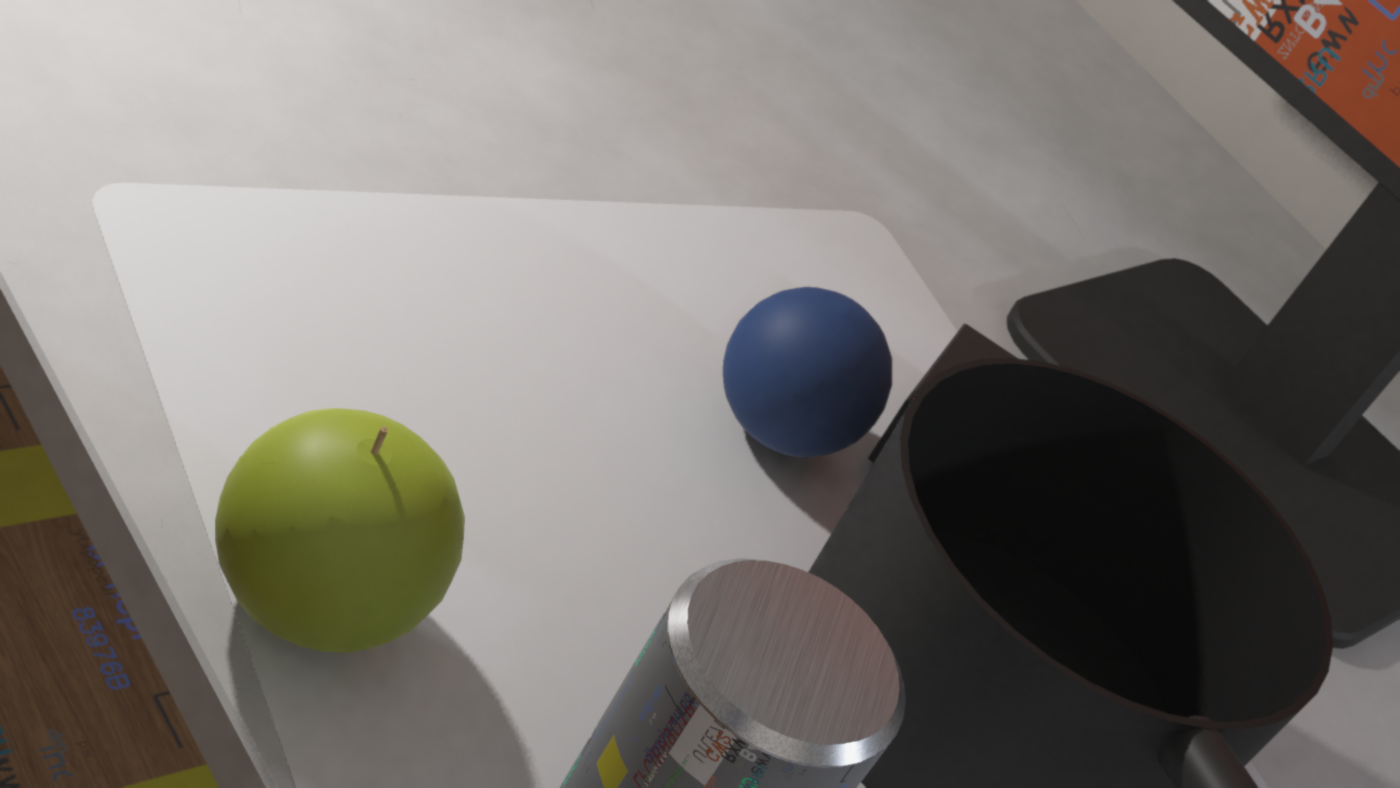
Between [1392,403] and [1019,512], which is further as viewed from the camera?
[1392,403]

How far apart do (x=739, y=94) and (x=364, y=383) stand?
0.333m

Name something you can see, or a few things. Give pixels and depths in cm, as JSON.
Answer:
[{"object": "pot", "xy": [1084, 581], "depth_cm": 81.5}]

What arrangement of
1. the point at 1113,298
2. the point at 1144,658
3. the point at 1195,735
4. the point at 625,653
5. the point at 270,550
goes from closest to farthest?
the point at 270,550, the point at 1195,735, the point at 625,653, the point at 1144,658, the point at 1113,298

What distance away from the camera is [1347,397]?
3.042 feet

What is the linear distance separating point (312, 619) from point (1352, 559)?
20.01 inches

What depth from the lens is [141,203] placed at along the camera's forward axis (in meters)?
0.769

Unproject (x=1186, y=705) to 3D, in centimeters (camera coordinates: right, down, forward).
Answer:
(18.7, 12.0, 77.9)

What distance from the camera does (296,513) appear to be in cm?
60.3

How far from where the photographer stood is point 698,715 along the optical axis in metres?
0.551

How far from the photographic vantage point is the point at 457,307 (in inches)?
31.50

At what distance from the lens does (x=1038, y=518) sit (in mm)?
809

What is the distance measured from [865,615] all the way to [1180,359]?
431 millimetres

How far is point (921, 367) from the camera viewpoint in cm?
90.0

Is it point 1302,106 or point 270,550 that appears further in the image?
point 1302,106

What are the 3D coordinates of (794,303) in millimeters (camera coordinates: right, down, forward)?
(37, -35, 784)

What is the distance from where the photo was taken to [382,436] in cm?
61.2

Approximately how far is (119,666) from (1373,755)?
94.0 cm
